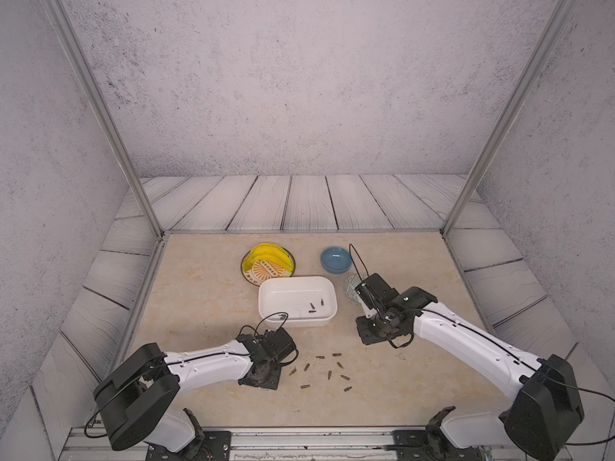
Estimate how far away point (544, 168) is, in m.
0.797
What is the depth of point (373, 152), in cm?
101.2
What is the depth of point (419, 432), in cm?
76.4
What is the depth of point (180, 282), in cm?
108.4
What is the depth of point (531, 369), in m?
0.429
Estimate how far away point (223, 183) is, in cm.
110.0
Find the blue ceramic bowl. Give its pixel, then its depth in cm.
(336, 261), 111.3 cm
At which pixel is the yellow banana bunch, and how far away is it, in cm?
(264, 251), 109.3 cm
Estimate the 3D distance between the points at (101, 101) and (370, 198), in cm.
91.9
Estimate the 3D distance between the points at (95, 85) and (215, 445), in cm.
100.0
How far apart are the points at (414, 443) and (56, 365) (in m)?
0.880
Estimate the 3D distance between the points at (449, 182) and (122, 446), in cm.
118.7
